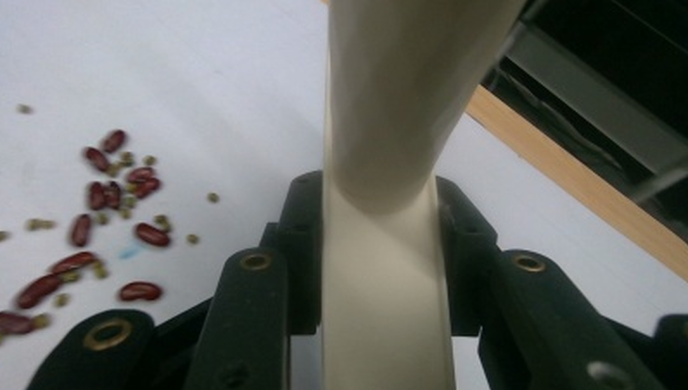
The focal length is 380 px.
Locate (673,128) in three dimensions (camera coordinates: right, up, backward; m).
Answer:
(1.169, 0.237, -1.337)

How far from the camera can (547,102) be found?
160.7 centimetres

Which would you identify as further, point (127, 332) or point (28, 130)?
point (28, 130)

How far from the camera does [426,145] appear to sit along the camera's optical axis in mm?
81

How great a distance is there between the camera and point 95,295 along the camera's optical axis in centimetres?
15.4

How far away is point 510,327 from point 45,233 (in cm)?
18.5

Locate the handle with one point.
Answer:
[389, 245]

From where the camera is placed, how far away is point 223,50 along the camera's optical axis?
0.878ft

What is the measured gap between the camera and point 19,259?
0.15m

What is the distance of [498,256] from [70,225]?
179 mm

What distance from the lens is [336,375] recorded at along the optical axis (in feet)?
0.24

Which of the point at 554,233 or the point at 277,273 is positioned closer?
the point at 277,273

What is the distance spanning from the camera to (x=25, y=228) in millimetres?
159

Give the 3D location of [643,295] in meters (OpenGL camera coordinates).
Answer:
(0.221, -0.075, -0.278)

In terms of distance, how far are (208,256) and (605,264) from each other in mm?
282

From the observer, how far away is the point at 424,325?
77 mm

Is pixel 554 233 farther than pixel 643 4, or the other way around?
pixel 643 4

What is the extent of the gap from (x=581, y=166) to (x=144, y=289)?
1.333 ft
